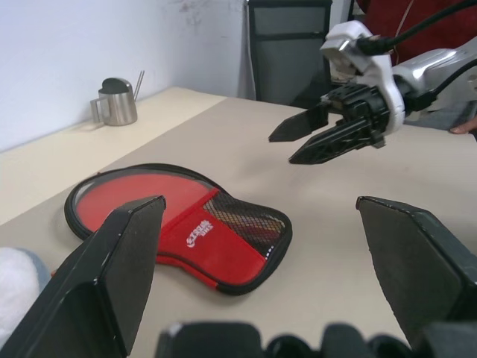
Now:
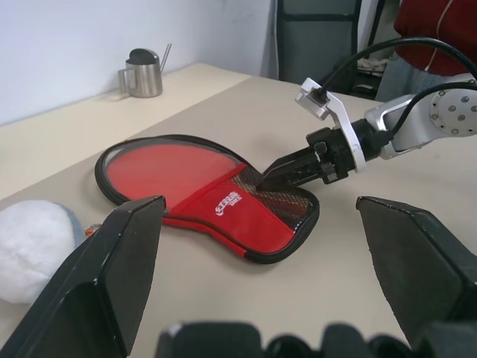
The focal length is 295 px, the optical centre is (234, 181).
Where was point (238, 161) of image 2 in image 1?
[210, 187]
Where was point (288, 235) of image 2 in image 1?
[260, 262]
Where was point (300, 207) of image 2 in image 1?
[272, 231]
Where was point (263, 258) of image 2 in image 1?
[235, 289]
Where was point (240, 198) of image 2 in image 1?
[211, 226]
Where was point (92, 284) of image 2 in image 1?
on the gripper
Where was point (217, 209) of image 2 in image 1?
[188, 240]
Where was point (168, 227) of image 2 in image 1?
hidden
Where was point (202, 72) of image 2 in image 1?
[177, 97]
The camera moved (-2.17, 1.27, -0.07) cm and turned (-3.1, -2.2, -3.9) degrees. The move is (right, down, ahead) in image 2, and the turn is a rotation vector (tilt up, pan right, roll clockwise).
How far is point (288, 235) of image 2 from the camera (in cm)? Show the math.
Match in image 1: (260, 262)
Lens distortion: small
With the camera's turn undone = (260, 262) rotated by (3.1, 2.2, 3.9) degrees = (266, 247)
Shift in x = 266 - 288 = -22 px
Pixels from centre = 266 - 234 = 32 px
Depth = (focal length * move right - pixels from centre * move ahead) / shift = (295 * (-2.17) - 32 * (-0.07)) / (-22) = (-640.15 - (-2.24)) / (-22) = -637.91 / (-22) = 29.0 cm
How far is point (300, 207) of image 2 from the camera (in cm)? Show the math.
Match in image 1: (272, 231)
Lens distortion: small
With the camera's turn undone = (272, 231) rotated by (3.1, 2.2, 3.9) degrees = (280, 218)
Shift in x = 280 - 300 = -20 px
Pixels from centre = 280 - 234 = 46 px
Depth = (focal length * move right - pixels from centre * move ahead) / shift = (295 * (-2.17) - 46 * (-0.07)) / (-20) = (-640.15 - (-3.22)) / (-20) = -636.93 / (-20) = 31.8 cm
